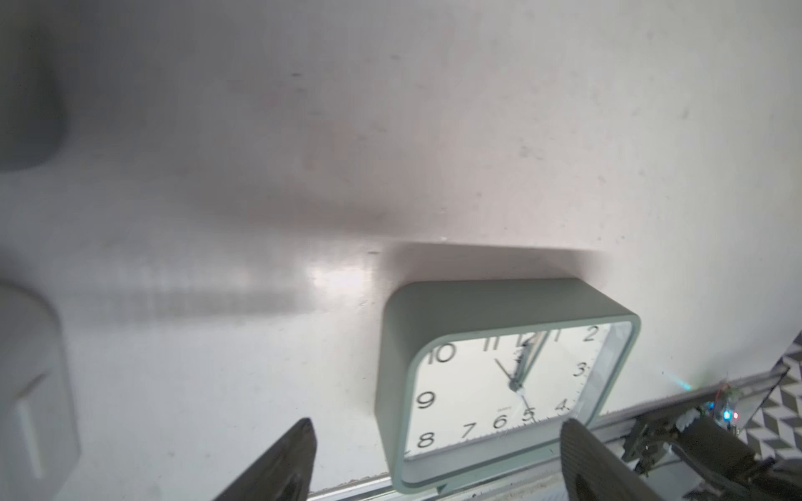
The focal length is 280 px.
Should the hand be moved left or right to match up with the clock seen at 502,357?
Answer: Pretty sure it's right.
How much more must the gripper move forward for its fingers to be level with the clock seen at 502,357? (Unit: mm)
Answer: Approximately 58 mm.
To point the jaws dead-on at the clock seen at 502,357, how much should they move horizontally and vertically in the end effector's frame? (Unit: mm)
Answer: Shift 51 mm to the right and 32 mm down.
